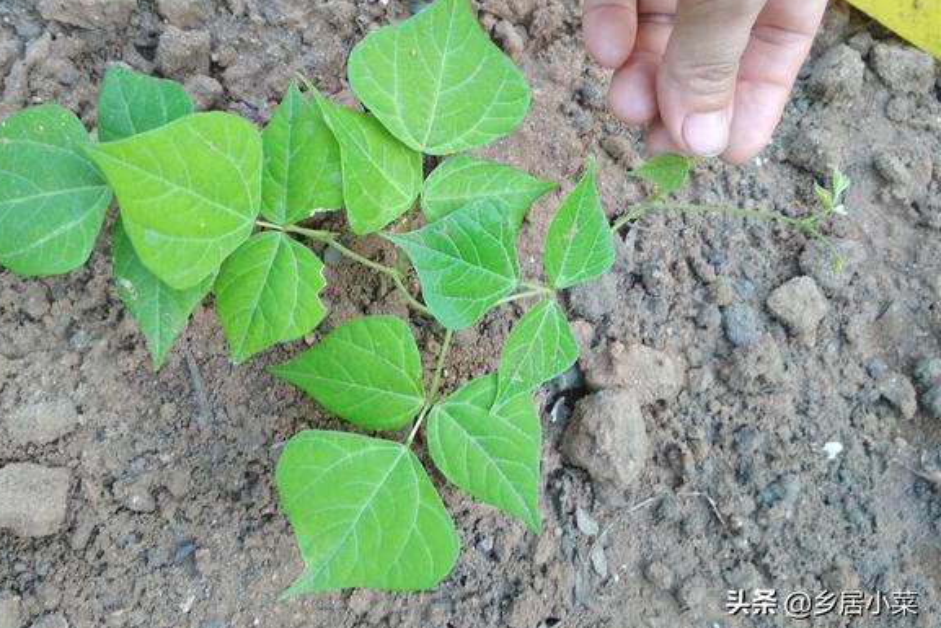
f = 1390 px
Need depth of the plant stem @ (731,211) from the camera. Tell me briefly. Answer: Roughly 56.3 cm from the viewpoint.
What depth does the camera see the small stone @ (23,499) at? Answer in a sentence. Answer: It's roughly 46.0 cm from the lens.
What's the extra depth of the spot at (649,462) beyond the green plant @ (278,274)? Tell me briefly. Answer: 8.2 cm behind.
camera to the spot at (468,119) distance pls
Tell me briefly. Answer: 47.0 cm.
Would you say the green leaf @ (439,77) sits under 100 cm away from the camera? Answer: Yes.
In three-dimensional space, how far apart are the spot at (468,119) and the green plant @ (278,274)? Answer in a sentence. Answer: It's about 8.5 cm.
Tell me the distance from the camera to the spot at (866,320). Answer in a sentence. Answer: Its depth is about 56.4 cm.
